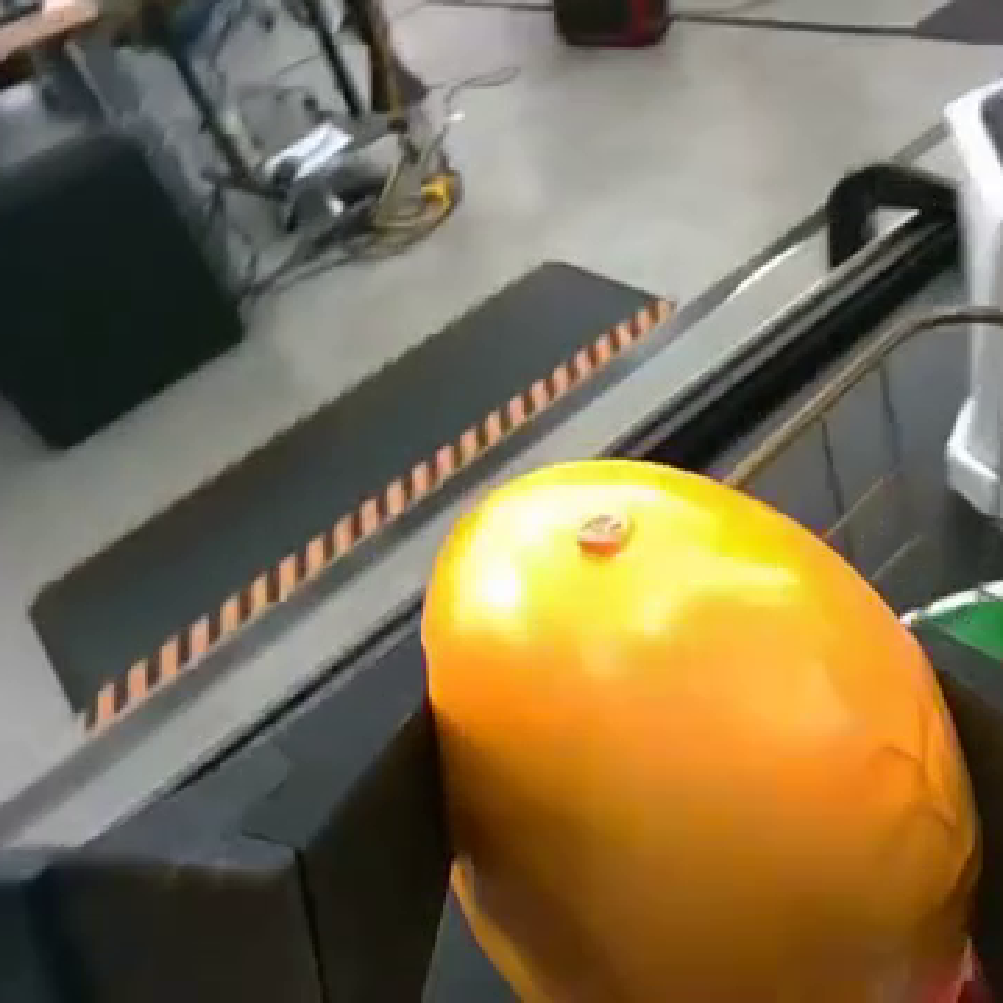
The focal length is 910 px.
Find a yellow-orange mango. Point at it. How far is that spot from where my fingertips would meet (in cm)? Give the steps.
Where the fingertips would meet: at (690, 667), depth ≈ 11.0 cm
Yellow-orange mango: at (681, 695), depth ≈ 7.5 cm
Forward = object depth - fingertip depth = 7.5 - 11.0 = -3.5 cm
Right of the fingertips ≈ -0.4 cm
Down from the fingertips ≈ -0.4 cm
Distance = √(forward² + right² + down²) = √((-3.5)² + (-0.4)² + (-0.4)²) = 3.5 cm
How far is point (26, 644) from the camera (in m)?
1.69
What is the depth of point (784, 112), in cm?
273.0
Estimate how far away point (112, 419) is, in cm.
231.5
